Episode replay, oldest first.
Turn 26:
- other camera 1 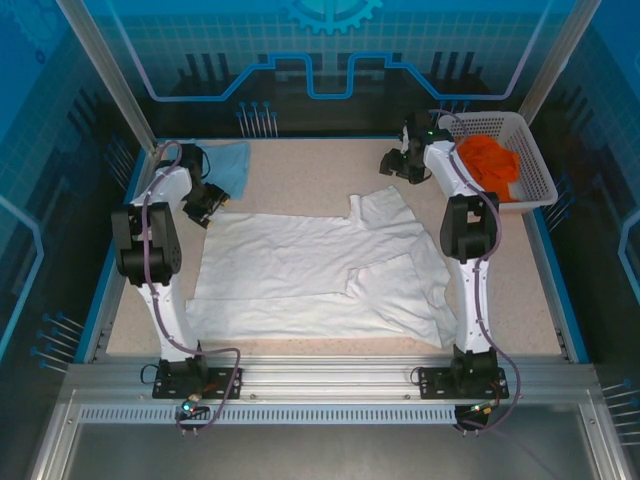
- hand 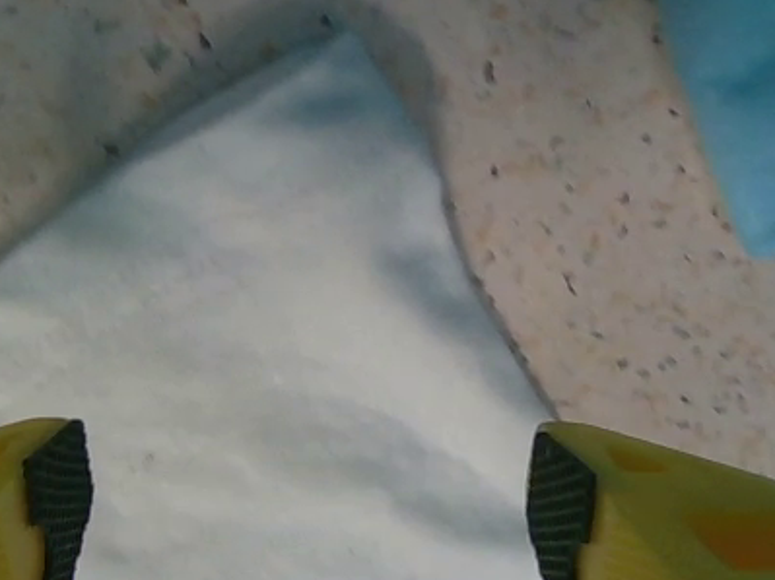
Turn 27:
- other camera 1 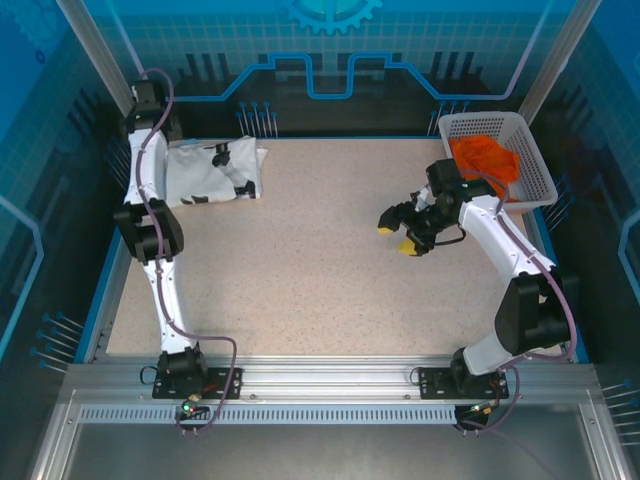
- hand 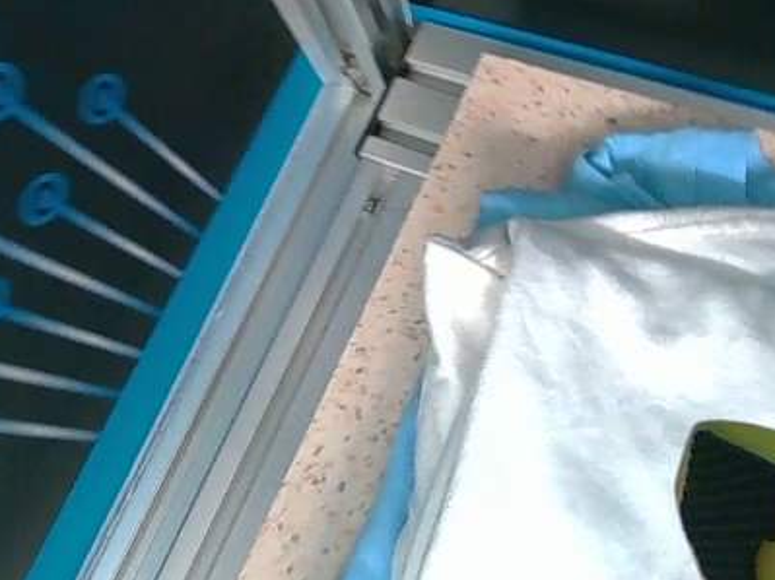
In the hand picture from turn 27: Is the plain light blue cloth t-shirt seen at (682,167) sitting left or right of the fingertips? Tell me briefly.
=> The plain light blue cloth t-shirt seen at (682,167)? right.
